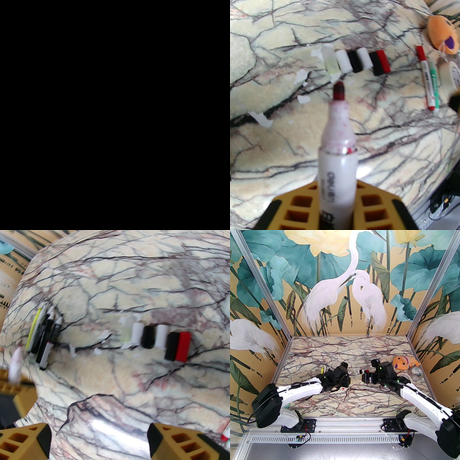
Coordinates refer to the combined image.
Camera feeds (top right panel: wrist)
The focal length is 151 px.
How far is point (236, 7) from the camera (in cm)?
15.5
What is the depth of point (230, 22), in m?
0.152
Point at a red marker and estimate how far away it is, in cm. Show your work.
Pixel: (338, 157)
Edge pixels: (318, 154), (357, 156)
Apparent size = sqrt((357 - 318)**2 + (156 - 154)**2) = 39 px
Physical size ~ 1.3 cm
Distance = focal length * physical size / apparent size = 151 * 1.3 / 39 = 5.0 cm
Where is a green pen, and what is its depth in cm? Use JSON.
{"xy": [434, 83], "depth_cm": 27.3}
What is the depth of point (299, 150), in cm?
17.1
